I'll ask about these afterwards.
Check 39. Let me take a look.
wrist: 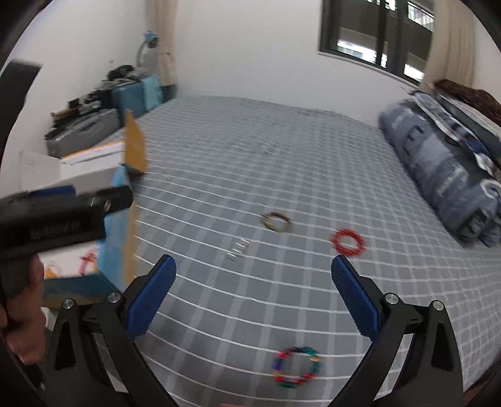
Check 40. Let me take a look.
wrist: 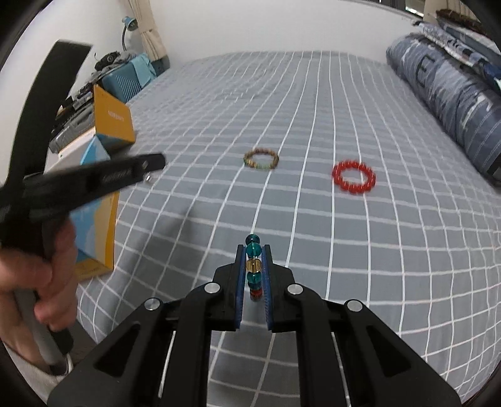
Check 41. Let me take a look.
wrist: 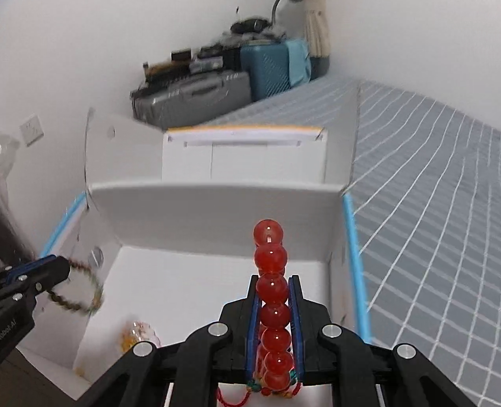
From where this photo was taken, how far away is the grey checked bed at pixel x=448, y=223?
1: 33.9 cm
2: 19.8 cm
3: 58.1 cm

1: 33.9 cm

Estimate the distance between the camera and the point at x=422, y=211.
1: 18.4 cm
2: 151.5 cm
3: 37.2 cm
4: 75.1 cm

3: 37.2 cm

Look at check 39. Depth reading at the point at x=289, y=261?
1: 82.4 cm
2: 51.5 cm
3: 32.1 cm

3: 32.1 cm

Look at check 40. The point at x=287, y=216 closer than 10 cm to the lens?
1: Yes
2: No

2: No

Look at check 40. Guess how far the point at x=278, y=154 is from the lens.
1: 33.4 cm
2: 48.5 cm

1: 33.4 cm

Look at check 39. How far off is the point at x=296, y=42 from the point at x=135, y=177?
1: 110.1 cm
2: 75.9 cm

1: 110.1 cm

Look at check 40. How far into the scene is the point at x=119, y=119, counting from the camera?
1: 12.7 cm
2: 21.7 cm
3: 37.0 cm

3: 37.0 cm

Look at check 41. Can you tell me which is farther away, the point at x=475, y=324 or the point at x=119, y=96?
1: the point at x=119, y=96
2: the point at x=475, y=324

1: the point at x=119, y=96

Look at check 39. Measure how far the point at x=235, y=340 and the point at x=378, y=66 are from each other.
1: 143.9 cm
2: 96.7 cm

1: 143.9 cm

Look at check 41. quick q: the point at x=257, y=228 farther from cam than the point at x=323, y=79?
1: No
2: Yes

1: No

